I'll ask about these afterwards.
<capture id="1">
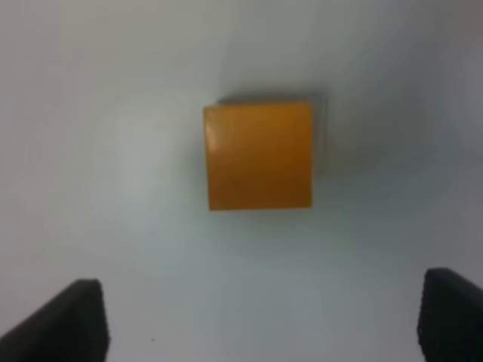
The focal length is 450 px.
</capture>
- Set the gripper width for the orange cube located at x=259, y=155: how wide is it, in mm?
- 40 mm.
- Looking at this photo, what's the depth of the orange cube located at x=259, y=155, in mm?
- 168 mm.
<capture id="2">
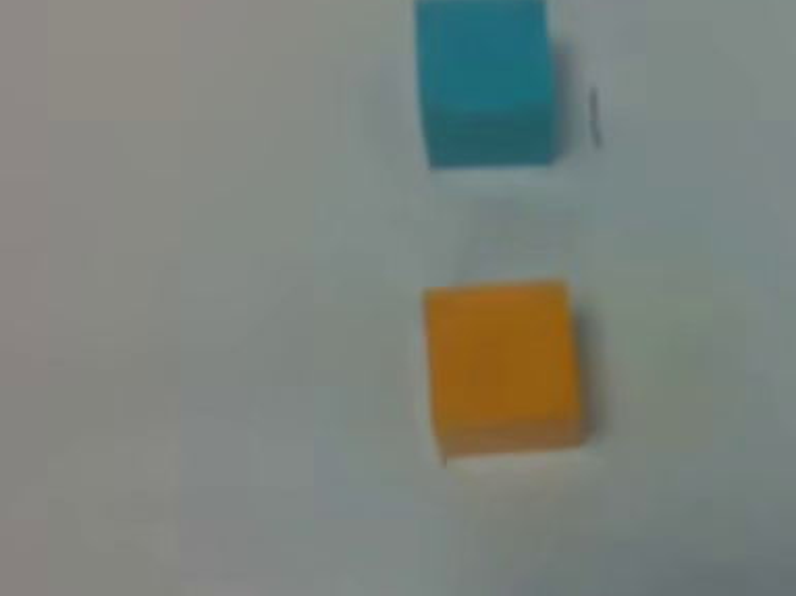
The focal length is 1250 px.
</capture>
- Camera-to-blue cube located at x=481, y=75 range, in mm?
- 371 mm.
